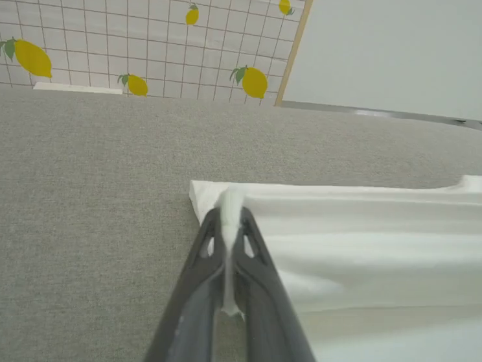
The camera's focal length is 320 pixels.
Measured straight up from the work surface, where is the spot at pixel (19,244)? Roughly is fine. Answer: 0 mm
